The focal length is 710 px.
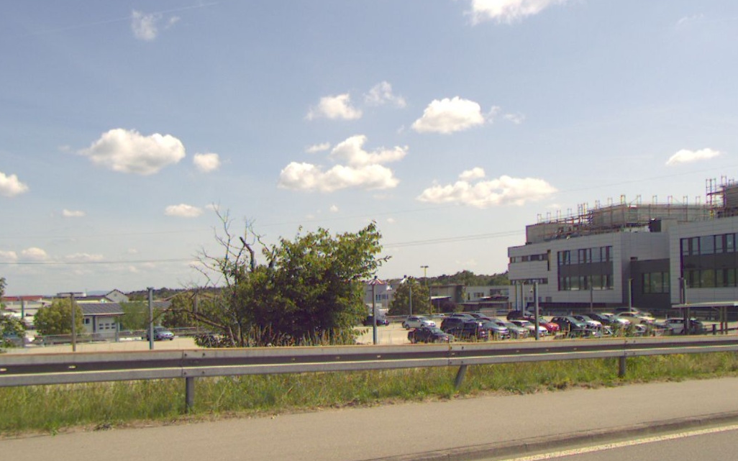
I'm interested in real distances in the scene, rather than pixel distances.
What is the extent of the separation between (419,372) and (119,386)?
442 centimetres

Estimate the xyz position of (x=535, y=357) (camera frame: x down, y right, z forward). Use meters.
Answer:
(2.05, 2.76, 11.97)

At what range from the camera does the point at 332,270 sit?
11604 mm

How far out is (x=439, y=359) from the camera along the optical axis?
393 inches

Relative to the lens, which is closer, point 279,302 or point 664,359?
point 279,302

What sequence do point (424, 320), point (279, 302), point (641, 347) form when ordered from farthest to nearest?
point (424, 320)
point (641, 347)
point (279, 302)

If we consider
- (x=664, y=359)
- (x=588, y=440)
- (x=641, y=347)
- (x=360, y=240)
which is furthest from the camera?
(x=664, y=359)

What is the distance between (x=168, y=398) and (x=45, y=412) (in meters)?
1.39

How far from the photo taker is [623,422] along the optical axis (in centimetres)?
799

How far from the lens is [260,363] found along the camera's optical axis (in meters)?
8.25

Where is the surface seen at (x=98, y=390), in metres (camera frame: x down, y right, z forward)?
(1.70, -3.00, 7.52)

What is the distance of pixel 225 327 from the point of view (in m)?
11.9

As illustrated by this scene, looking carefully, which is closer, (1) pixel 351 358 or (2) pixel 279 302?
(1) pixel 351 358

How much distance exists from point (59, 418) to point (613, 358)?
9434 mm

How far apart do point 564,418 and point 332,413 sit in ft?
8.49

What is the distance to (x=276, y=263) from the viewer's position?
37.1ft

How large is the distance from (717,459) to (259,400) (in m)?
4.76

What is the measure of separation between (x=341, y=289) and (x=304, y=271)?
68 centimetres

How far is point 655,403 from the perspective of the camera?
30.6 feet

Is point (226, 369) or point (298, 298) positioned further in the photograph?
point (298, 298)

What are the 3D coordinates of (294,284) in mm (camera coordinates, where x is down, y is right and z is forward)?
(837, -1206, 11247)

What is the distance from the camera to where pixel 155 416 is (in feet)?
24.1

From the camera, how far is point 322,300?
1166 cm
